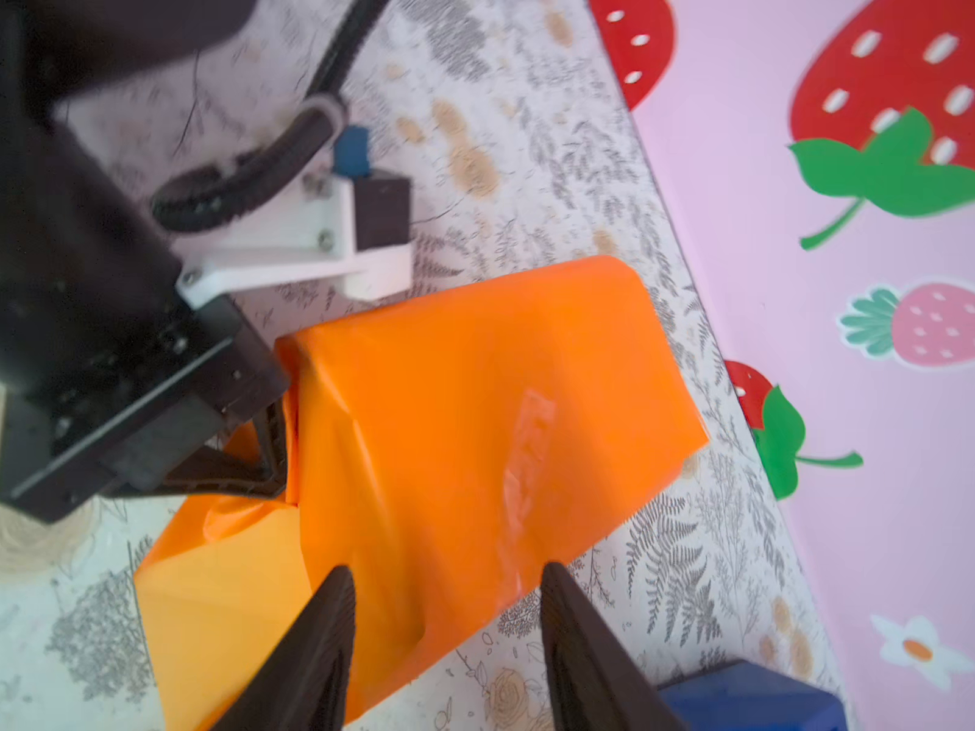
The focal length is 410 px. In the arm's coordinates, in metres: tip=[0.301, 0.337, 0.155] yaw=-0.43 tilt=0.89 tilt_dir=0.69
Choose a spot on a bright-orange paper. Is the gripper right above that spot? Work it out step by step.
Bright-orange paper: pixel (493, 417)
Where the gripper would land: (345, 549)
Gap right in the picture ≈ 0.057 m
Gap up in the picture ≈ 0.051 m
Picture right, in the arm's axes = (cos(yaw), sin(yaw)) = (cos(-0.43), sin(-0.43)) = (0.909, -0.417)
Picture up, in the arm's axes = (-sin(yaw), cos(yaw)) = (0.417, 0.909)
Move = gap right × picture right + gap up × picture up = 0.057 × (0.909, -0.417) + 0.051 × (0.417, 0.909) = (0.073, 0.023) m
Target = tip + move = (0.301, 0.337) + (0.073, 0.023) = (0.374, 0.360) m
Distance to move = √(0.073² + 0.023²) = 0.077 m
Lined up (within 0.02 m)? 0.077 ≥ 0.02, so no
